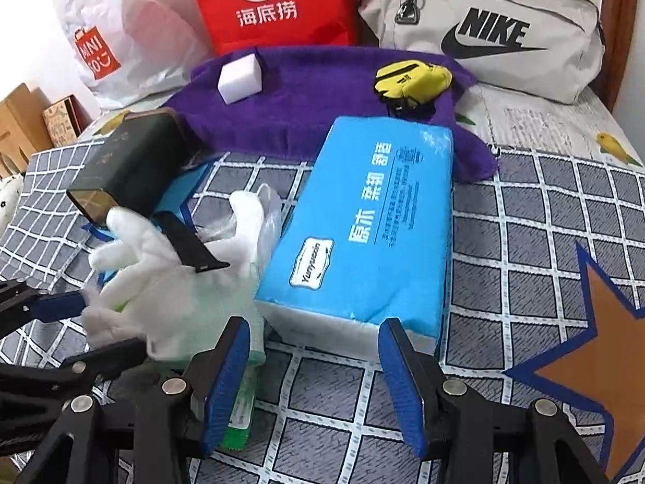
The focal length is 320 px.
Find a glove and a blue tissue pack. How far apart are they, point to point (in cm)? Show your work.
Glove: pixel (162, 269), depth ≈ 18.4 cm
Blue tissue pack: pixel (375, 222), depth ≈ 15.8 cm
Offset across the image ≈ 12.8 cm
Depth offset = 18.4 − 15.8 = 2.6 cm
Total distance = √(offset across the image² + depth offset²) = √(12.8² + 2.6²) = 13.1 cm
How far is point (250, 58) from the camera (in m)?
0.383
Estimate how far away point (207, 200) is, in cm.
27.4
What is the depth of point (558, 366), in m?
0.140
